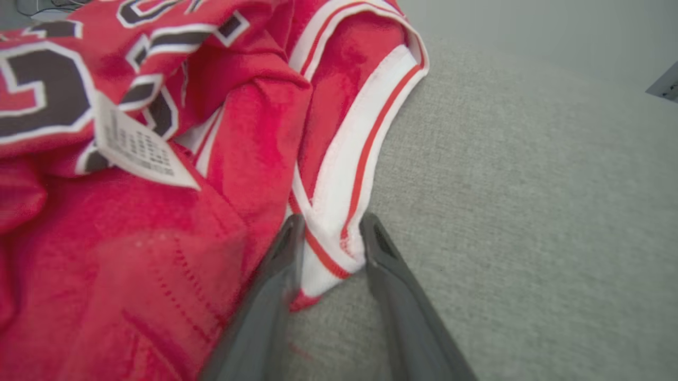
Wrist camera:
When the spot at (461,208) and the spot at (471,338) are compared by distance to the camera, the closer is the spot at (471,338).
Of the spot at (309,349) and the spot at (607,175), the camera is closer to the spot at (309,349).
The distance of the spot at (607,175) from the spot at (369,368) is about 140 millimetres.
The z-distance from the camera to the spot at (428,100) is 141 millimetres.
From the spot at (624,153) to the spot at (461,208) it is 109 millimetres.
